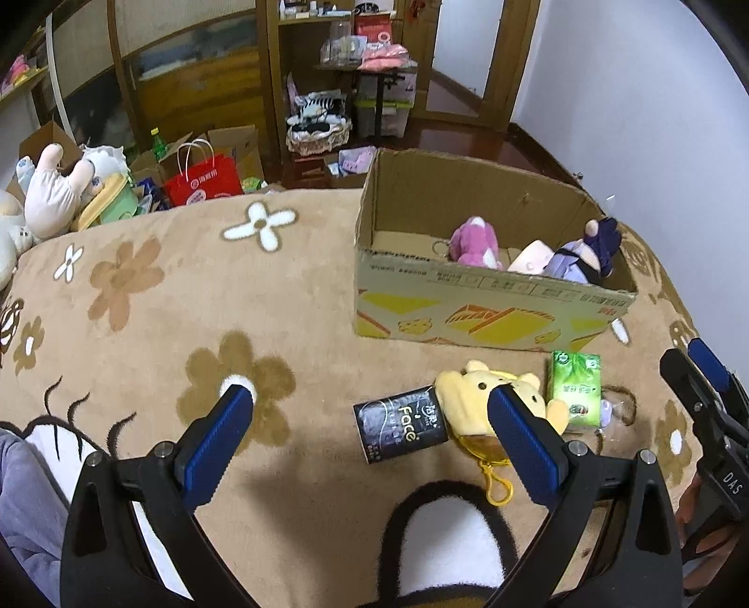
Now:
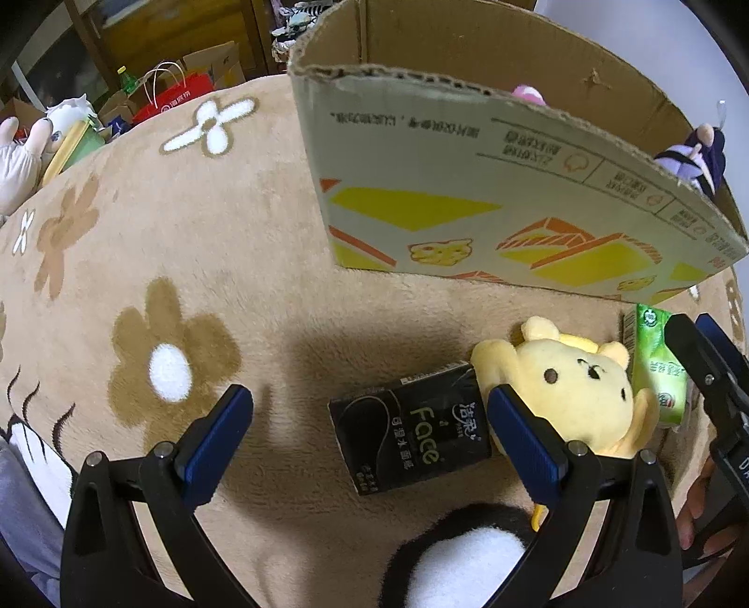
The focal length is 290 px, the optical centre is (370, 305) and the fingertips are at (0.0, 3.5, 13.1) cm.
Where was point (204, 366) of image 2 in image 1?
[267, 389]
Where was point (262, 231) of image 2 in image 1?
[308, 308]
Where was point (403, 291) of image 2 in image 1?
[394, 349]
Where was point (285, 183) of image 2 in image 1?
[321, 278]
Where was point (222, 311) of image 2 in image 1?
[284, 355]
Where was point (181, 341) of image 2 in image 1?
[251, 373]
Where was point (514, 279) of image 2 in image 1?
[461, 341]
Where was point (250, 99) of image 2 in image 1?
[291, 211]
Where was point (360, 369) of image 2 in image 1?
[370, 390]
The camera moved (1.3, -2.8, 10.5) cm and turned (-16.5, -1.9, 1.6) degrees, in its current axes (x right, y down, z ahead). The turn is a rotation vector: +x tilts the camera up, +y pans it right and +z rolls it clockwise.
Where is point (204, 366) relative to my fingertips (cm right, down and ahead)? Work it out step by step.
Match in image 1: (267, 389)
Lens distortion: too large to triangulate
Estimated depth ≈ 13.7 cm
Right of the camera ≈ -9.1 cm
Down from the camera ≈ 3.4 cm
From the fingertips = (right, down, depth) − fingertips = (-9.1, 3.4, 13.7) − (0.0, 3.5, 13.1) = (-9.1, -0.1, 0.6) cm
Between the fingers? no
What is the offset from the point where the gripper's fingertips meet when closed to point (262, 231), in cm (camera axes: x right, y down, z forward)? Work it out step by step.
Match in image 1: (308, 308)
Lens distortion: too large to triangulate
Estimated depth ≈ 15.8 cm
Right of the camera ≈ -6.3 cm
Down from the camera ≈ -4.4 cm
From the fingertips = (right, down, depth) − fingertips = (-6.3, -4.4, 15.8) − (0.0, 3.5, 13.1) = (-6.3, -7.9, 2.7) cm
Between the fingers? no
